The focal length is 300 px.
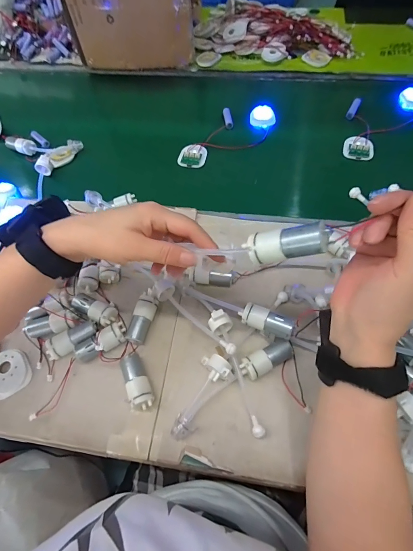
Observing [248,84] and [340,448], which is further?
[248,84]

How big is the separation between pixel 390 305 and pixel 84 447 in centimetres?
33.1

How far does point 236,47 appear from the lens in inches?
28.33

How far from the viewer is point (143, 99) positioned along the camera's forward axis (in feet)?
2.655

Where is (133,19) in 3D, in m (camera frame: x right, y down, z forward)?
(-0.157, -0.552, 0.655)

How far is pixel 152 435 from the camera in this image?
1.101 ft

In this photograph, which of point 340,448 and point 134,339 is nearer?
point 340,448

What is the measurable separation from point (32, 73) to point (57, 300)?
724 millimetres

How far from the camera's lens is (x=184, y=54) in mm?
672

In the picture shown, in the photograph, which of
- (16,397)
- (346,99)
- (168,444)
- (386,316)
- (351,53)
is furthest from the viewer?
(351,53)

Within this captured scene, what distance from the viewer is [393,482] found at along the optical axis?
24.5cm

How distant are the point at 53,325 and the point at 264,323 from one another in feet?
0.868

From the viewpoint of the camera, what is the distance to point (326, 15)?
2.657ft

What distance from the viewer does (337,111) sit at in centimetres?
62.1

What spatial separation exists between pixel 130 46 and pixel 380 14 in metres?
0.731

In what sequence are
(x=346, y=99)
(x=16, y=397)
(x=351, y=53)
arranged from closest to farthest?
(x=16, y=397) < (x=346, y=99) < (x=351, y=53)

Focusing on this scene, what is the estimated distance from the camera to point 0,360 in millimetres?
382

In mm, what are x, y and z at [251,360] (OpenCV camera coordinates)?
(51, 96, 343)

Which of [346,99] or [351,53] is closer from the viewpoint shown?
[346,99]

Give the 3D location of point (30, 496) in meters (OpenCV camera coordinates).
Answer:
(-0.285, 0.358, 0.493)

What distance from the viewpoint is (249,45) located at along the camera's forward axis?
715mm

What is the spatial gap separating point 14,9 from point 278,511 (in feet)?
3.934
